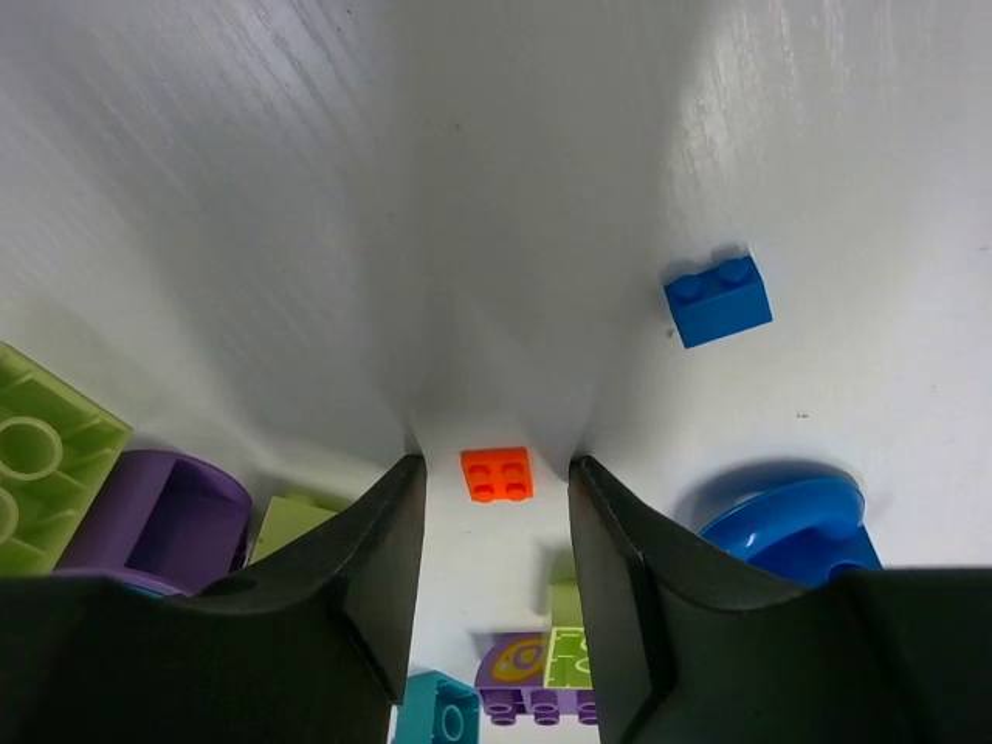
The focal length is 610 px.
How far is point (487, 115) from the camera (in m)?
0.088
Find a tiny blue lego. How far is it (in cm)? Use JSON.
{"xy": [718, 303], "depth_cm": 10.4}
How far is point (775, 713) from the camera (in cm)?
4.6
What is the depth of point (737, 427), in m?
0.137
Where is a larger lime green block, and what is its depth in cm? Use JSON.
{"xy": [59, 440], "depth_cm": 12.8}
